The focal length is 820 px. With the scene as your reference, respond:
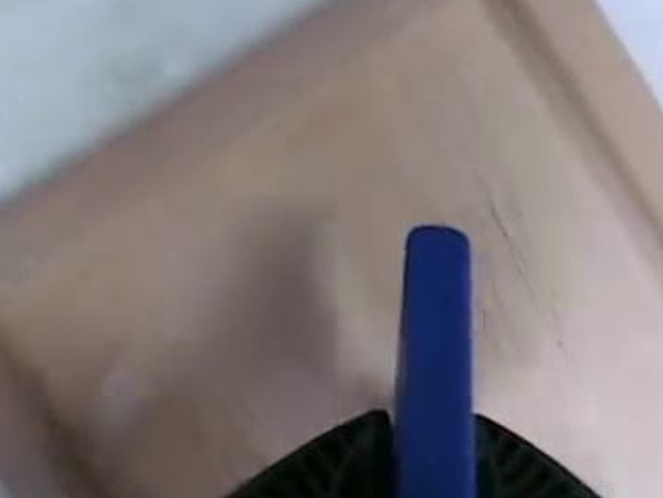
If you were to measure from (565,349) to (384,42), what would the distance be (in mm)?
57

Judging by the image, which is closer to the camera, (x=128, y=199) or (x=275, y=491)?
(x=275, y=491)

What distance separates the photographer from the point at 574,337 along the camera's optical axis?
12.9 cm

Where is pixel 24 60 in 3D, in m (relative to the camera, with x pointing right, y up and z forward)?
(-0.047, 0.029, 0.138)

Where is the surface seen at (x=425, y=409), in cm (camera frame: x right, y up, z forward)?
(1.2, -2.0, 10.0)

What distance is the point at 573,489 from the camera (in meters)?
0.098

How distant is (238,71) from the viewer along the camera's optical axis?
0.441 ft

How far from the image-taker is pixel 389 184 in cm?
13.2

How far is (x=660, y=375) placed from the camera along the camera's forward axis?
128 millimetres

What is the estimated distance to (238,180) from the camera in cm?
13.4

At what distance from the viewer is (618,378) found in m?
0.128

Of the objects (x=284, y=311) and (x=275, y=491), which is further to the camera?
(x=284, y=311)

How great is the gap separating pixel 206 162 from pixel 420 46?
39mm

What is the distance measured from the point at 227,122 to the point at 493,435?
64mm

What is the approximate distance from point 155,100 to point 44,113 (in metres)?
0.017

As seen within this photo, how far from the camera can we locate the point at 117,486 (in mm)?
137

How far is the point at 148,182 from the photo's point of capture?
0.136 metres

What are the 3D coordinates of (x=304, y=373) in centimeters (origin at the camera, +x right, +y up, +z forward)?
(-0.4, -2.0, 13.3)

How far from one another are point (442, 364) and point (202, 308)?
0.156 ft
